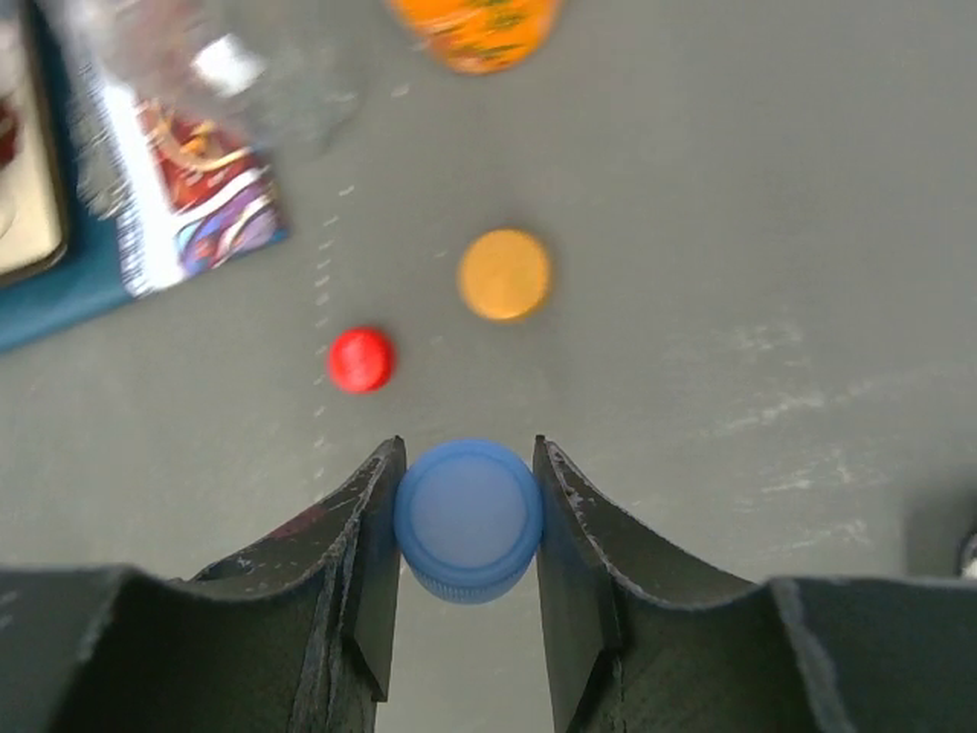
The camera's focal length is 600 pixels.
* **width (the red cap located at (361, 355)):** 3 cm
* **the blue cap located at (469, 503) camera depth:** 12 cm
* **distance from camera to the red cap located at (361, 355):** 27 cm
